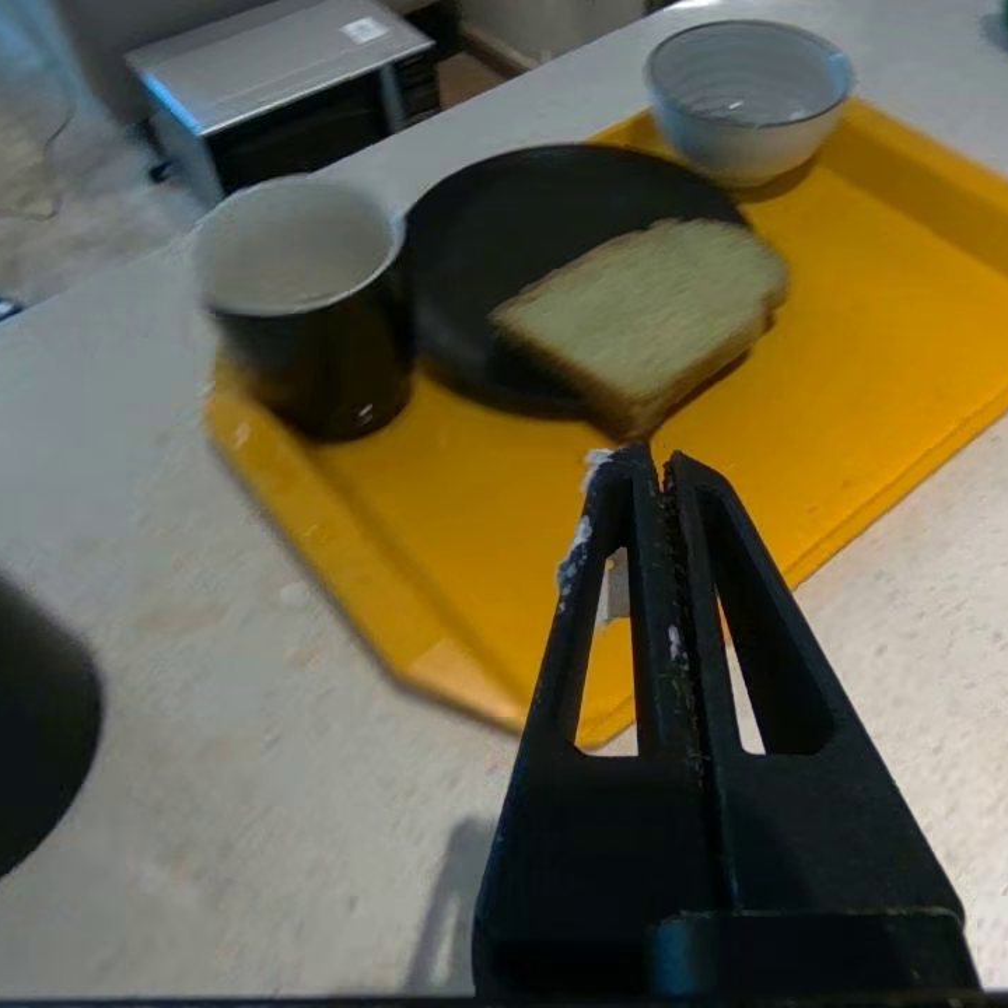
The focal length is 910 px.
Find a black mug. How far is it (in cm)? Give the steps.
Pixel: (303, 240)
Edges: (291, 177), (314, 436)
Size in pixels = sqrt((314 - 291)**2 + (436 - 177)**2) = 260 px
Physical size ~ 11.8 cm
Depth = focal length * physical size / size in pixels = 910 * 11.8 / 260 = 41.3 cm
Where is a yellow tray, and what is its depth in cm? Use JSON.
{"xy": [938, 312], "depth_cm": 49.8}
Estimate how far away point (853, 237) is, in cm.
53.5
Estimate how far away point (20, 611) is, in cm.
32.5
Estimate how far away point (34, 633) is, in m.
0.329
